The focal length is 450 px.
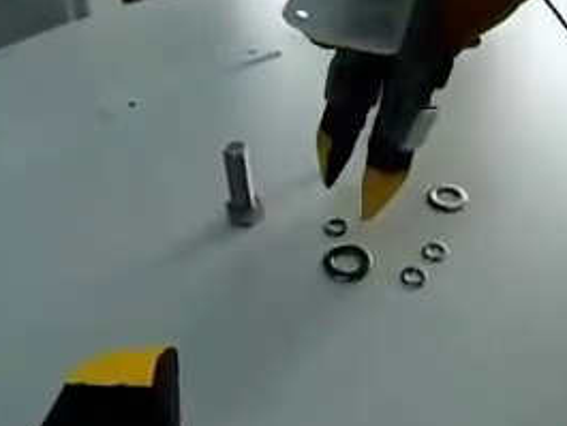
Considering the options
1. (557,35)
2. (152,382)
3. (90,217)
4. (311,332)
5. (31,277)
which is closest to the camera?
(152,382)

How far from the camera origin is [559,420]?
21.3 cm

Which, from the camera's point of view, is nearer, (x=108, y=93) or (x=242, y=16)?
(x=108, y=93)

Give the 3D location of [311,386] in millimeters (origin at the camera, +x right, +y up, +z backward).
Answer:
(13, -106, -262)

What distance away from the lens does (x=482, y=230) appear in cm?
34.9

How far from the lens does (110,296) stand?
12.88 inches

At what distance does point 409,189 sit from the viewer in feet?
1.314

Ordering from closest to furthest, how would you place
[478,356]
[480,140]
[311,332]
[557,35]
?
[478,356] → [311,332] → [480,140] → [557,35]

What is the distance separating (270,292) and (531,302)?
18.8cm

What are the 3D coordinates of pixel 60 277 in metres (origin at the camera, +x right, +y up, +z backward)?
(-0.189, -0.057, -0.344)

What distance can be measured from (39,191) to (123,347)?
0.236 metres

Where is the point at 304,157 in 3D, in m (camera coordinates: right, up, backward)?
(0.021, 0.056, -0.454)

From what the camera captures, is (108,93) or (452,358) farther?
(108,93)

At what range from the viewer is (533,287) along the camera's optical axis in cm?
29.4

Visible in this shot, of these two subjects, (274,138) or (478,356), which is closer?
(478,356)

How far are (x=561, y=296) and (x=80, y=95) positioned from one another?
656 mm

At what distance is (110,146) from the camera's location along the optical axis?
49.6 cm

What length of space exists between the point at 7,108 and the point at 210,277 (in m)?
0.521

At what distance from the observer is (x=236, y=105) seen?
55.3cm

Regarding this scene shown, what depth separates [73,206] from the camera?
16.34 inches

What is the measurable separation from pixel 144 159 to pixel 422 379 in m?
0.352

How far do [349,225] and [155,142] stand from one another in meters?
0.253

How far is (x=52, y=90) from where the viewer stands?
2.105ft
